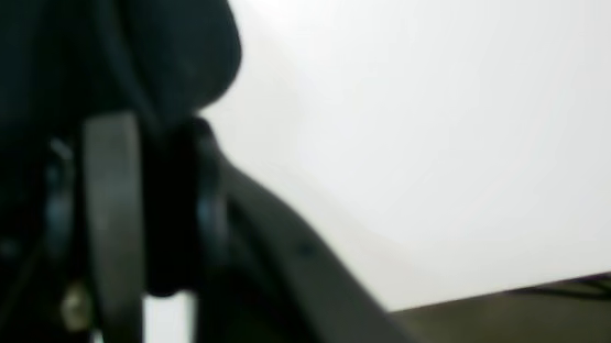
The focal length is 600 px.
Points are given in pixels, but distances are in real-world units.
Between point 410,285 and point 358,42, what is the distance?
77 mm

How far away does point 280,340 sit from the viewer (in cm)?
7.6

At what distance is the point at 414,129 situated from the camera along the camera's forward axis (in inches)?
6.95

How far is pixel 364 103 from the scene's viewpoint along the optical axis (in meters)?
0.166

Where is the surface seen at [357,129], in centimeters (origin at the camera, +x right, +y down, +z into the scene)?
(1.2, -1.1, 16.7)

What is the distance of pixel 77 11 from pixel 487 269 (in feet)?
0.496

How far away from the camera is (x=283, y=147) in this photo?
157mm

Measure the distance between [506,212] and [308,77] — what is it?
3.37 inches

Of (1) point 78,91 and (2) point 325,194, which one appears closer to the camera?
(1) point 78,91

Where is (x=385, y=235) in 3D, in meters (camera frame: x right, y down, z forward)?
(0.022, 0.019, 0.183)

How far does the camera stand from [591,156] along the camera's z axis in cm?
21.7

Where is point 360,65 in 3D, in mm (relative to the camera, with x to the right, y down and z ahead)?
(13, -27, 162)

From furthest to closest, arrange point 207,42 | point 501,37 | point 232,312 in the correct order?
point 501,37 → point 207,42 → point 232,312

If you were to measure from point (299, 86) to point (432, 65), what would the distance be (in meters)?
0.039

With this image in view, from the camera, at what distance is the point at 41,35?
11.3 centimetres

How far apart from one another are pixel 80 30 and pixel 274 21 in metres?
0.048

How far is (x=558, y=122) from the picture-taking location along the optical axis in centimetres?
20.5

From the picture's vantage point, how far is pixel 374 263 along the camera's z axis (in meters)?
0.184

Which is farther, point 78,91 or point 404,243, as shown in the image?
point 404,243

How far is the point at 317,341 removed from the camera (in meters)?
0.068

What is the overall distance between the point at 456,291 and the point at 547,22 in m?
0.083

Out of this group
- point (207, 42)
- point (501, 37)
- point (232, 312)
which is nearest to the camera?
point (232, 312)
